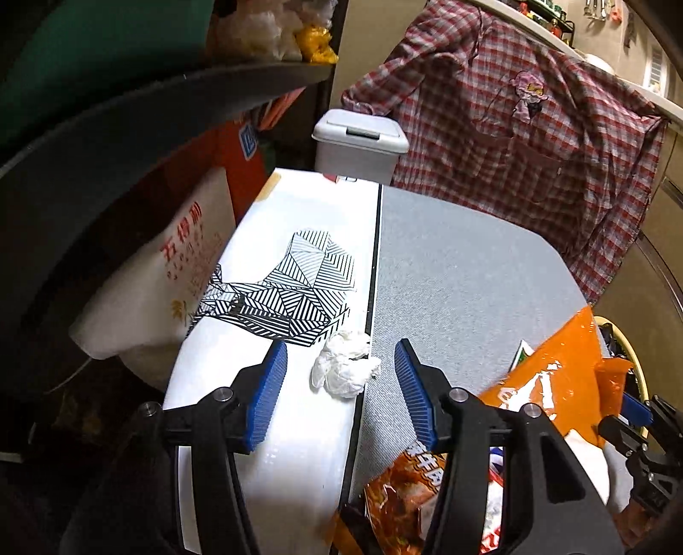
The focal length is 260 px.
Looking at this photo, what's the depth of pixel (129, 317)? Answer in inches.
Roughly 5.8 in.
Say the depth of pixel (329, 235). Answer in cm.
I'd say 25.3 cm.
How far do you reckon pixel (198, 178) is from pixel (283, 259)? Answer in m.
Roughly 0.162 m.
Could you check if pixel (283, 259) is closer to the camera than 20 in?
yes
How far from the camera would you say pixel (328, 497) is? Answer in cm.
About 10.8 cm.
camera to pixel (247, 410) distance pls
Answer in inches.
It's about 2.8 in away.
